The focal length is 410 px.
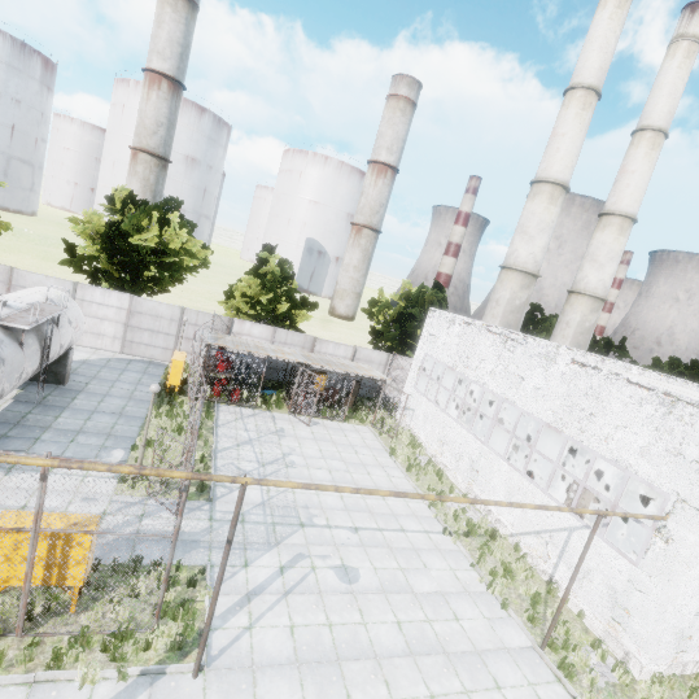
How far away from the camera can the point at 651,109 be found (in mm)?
29718

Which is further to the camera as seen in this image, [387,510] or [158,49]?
[158,49]

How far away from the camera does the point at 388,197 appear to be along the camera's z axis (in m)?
73.7

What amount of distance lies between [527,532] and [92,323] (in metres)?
25.6

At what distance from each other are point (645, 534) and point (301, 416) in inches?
696

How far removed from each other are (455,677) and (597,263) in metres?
30.5

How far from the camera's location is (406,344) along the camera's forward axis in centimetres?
3213

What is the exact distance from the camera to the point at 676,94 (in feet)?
95.5

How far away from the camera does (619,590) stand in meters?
12.4

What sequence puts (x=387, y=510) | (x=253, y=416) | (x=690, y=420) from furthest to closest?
(x=253, y=416)
(x=387, y=510)
(x=690, y=420)

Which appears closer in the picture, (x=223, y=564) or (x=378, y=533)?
(x=223, y=564)

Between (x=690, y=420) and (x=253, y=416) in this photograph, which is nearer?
(x=690, y=420)

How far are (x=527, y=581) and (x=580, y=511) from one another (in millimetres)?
5843

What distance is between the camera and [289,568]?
39.8 ft

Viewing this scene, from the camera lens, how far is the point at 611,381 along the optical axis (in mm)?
14112

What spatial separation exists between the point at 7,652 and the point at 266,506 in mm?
7631

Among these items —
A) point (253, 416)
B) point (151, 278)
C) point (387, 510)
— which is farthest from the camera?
point (151, 278)

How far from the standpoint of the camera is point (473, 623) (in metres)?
11.9

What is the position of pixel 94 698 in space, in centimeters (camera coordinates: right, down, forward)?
(-468, 641, 767)

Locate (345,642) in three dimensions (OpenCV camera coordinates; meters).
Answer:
(-0.08, 7.27, 10.18)

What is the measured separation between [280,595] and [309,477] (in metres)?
6.57

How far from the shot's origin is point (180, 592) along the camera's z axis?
34.1 feet

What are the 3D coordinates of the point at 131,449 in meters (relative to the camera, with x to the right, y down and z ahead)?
(-8.20, 3.79, 15.89)
